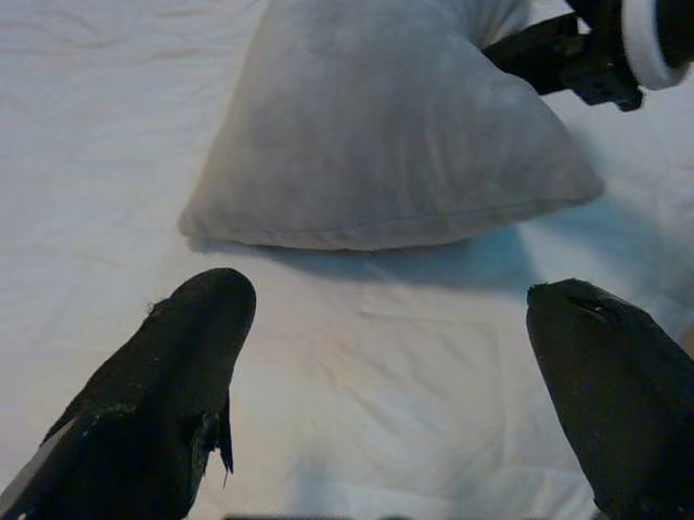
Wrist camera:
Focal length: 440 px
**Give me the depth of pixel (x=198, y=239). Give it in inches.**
Somewhere near 14.9 inches.

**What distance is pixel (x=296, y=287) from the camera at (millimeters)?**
Approximately 335 millimeters.

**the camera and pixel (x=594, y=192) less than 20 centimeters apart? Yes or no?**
No

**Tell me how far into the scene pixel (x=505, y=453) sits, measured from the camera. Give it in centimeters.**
27.9 centimeters.

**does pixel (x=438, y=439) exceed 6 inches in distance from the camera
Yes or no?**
Yes

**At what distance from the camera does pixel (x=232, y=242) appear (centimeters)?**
36.8 centimeters, roughly.

